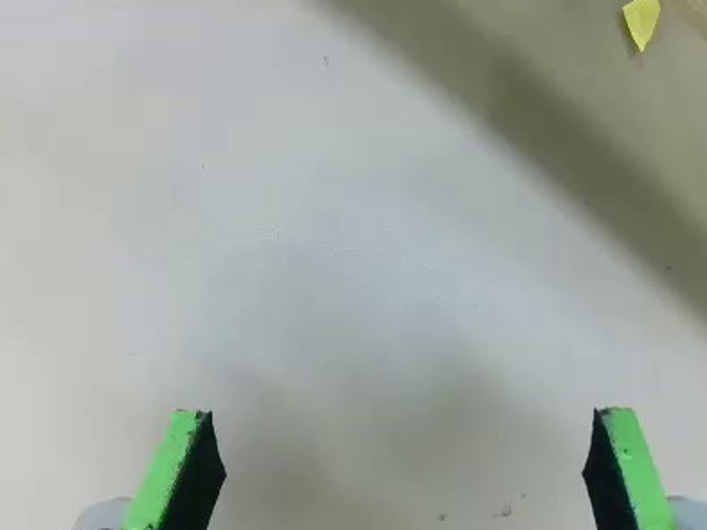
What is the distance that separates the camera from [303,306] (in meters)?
0.24

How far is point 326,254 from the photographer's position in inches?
9.66

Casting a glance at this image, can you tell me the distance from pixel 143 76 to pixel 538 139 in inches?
6.38

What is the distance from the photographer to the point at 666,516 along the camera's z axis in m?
0.09

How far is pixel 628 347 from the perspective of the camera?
0.823 ft

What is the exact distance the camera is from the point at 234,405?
0.787 ft

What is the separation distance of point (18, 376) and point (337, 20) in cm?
19.3

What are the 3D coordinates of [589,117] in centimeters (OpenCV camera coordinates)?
(9.9, -6.2, 25.5)

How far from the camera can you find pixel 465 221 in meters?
0.25

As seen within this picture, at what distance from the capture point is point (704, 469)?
250 millimetres

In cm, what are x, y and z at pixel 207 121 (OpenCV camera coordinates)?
(-5.7, -5.6, 24.5)

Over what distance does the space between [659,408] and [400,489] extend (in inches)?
4.51

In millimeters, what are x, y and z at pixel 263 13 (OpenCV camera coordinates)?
(-37, -102, 249)

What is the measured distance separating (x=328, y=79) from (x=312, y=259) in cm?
7.1

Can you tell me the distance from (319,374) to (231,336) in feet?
0.12

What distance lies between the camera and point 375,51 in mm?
251

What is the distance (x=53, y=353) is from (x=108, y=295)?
33mm

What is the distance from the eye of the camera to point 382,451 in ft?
0.80
